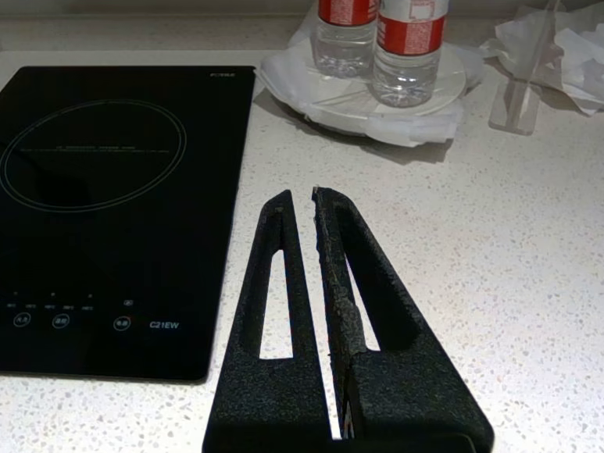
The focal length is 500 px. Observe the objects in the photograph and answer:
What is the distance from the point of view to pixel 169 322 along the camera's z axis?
1.204 ft

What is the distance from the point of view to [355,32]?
532mm

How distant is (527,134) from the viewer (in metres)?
0.539

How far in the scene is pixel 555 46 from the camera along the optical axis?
54.2cm

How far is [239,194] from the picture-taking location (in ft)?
1.548

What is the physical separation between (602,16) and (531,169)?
0.267 meters

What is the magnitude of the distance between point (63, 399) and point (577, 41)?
615mm

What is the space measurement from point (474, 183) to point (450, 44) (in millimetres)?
217

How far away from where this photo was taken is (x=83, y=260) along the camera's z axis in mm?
406

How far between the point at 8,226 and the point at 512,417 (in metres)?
0.429

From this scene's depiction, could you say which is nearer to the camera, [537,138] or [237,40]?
[537,138]

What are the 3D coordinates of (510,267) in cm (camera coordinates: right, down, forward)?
(16.8, 3.3, 42.0)

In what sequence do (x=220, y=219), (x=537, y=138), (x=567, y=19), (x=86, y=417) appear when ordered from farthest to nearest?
(x=567, y=19) > (x=537, y=138) > (x=220, y=219) > (x=86, y=417)

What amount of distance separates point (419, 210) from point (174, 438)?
281 millimetres

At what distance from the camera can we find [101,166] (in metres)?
0.490

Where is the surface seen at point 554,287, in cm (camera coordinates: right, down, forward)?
(19.7, 4.8, 40.7)

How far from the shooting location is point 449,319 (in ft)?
1.258

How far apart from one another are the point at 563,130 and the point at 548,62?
74mm

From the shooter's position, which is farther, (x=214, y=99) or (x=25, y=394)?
(x=214, y=99)

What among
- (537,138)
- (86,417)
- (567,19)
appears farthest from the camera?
(567,19)

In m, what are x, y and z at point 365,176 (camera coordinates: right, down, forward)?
(0.059, -0.049, 0.493)

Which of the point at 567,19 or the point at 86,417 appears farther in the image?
the point at 567,19

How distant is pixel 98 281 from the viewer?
0.391m
